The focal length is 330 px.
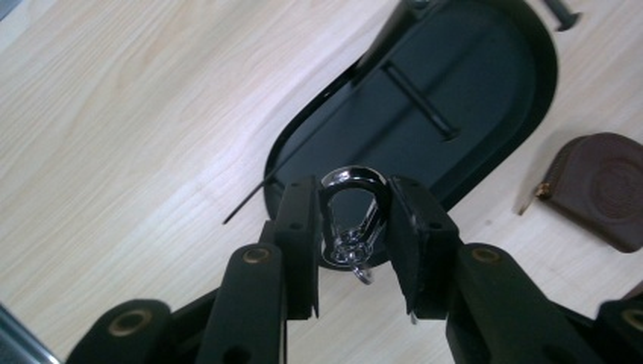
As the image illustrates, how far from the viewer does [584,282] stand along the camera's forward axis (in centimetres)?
32.7

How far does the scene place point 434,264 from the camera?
77 mm

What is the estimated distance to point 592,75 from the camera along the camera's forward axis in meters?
0.314

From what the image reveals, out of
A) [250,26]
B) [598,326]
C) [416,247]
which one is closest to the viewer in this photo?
[598,326]

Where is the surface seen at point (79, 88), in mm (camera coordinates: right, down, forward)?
(-225, -87, 304)

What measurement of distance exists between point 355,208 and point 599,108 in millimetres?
257

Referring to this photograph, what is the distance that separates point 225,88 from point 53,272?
0.243m

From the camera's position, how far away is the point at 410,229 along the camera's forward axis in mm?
83

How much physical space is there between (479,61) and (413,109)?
0.254 ft

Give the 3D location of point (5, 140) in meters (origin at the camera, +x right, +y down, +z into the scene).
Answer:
(-0.295, -0.039, 0.305)

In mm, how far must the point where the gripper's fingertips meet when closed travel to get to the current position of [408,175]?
215

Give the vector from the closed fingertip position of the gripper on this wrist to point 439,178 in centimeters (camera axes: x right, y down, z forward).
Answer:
(10.3, -1.1, 20.2)

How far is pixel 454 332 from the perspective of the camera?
0.243 ft

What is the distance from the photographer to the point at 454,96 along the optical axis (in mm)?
309

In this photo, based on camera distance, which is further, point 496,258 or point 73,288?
point 73,288

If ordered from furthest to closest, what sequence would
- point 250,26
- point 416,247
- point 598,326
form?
point 250,26, point 416,247, point 598,326

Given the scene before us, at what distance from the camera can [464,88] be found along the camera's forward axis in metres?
0.309

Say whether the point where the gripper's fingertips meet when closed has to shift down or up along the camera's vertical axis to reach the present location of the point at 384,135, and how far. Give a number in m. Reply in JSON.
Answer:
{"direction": "up", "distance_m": 0.051}

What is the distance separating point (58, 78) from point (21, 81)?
3.3 cm

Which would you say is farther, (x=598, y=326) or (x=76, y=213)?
(x=76, y=213)

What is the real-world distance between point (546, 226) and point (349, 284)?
0.203 m

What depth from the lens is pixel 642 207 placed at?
0.969 ft

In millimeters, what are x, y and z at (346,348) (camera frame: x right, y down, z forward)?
(25, 166, 328)

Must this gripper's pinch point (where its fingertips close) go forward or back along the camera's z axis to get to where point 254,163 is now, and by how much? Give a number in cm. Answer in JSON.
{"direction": "forward", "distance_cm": 19.9}

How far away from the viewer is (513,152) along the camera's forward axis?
12.18 inches

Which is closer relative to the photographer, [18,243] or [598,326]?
[598,326]

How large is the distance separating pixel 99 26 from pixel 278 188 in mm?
221
